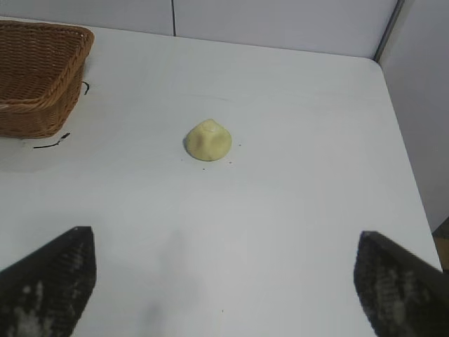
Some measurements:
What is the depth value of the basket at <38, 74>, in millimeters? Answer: 579
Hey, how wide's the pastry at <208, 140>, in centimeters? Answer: 5.7
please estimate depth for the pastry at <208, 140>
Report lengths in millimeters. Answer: 457
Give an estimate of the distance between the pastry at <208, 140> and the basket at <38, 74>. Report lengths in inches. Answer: 12.7
